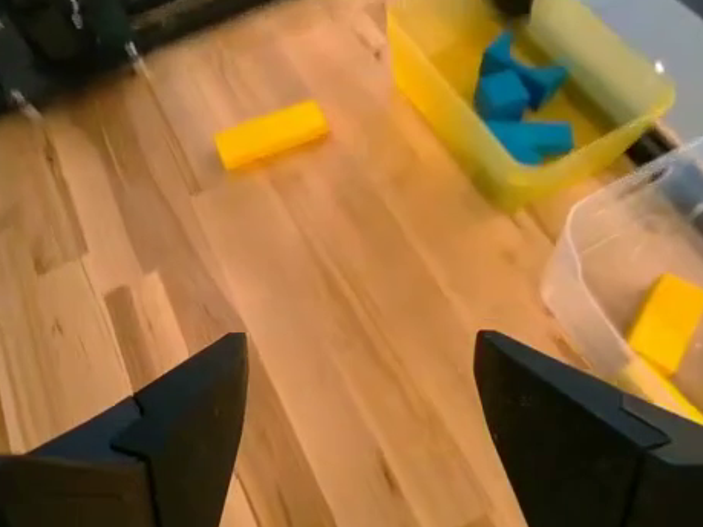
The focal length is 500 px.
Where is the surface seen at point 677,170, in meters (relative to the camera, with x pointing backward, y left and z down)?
(-0.380, -0.241, -0.068)

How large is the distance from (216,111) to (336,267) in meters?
0.192

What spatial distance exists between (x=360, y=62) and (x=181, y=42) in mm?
181

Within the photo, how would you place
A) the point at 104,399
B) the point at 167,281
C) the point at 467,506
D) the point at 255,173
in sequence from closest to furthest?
the point at 467,506
the point at 104,399
the point at 167,281
the point at 255,173

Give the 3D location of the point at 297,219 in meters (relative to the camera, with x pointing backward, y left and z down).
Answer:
(-0.390, 0.043, -0.034)

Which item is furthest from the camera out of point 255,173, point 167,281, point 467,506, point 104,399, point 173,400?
point 255,173

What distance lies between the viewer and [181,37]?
1.578 ft

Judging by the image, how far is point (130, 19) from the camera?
1.553 feet

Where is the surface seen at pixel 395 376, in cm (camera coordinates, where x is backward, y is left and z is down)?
(-33.5, -2.9, 7.5)

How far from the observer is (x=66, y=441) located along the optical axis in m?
0.060

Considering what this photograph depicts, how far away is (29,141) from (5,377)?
219mm

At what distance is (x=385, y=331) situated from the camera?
349 mm

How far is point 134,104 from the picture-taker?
0.447 meters

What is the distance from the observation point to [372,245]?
379 millimetres

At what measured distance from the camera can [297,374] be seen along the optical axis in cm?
33.6

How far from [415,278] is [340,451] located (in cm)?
13.2

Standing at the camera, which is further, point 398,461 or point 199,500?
point 398,461

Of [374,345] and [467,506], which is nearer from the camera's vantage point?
[467,506]

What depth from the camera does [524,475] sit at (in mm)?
88

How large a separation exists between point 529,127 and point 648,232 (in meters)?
0.116

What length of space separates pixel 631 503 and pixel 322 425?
276 millimetres

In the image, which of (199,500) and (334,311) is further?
(334,311)

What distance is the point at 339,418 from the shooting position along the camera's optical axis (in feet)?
1.061
